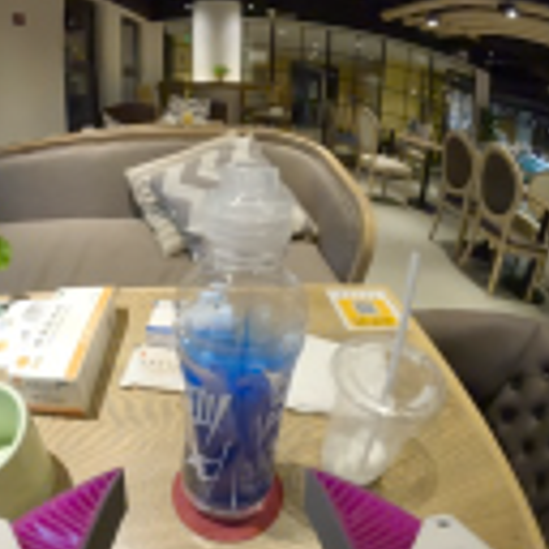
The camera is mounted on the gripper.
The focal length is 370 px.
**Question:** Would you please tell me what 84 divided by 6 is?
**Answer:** 84 divided by 6 is 14.

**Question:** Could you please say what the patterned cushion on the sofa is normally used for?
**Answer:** It is normally used to make sitting or leaning back more comfortable.

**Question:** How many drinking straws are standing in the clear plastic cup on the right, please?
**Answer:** There is one straw in the cup.

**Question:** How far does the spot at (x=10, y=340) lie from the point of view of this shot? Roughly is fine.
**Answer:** 0.4 m from the camera.

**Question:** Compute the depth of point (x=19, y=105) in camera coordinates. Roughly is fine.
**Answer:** Roughly 2.0 m.

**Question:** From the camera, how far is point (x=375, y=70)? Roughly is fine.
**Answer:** Roughly 5.5 m from the viewpoint.

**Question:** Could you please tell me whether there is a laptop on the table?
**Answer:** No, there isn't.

